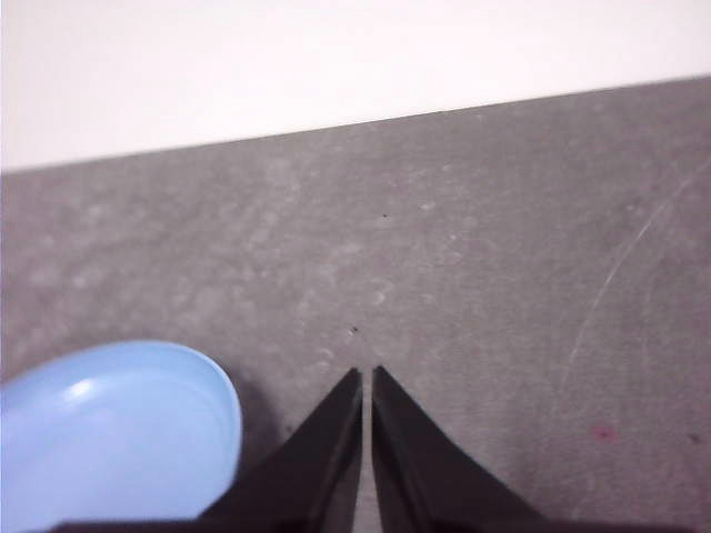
[request] The blue plate seen at (112,433), left or right of the fingertips, and how much (centimeters)? Round it.
[reply] Left: 15 cm
[request] To line the tool tip up with the blue plate seen at (112,433), do you move up or down in the image?
[reply] Down
[request] Tell me how much farther the gripper must advance to line up with the blue plate seen at (112,433). In centimeters, please. Round it.
[reply] Approximately 13 cm
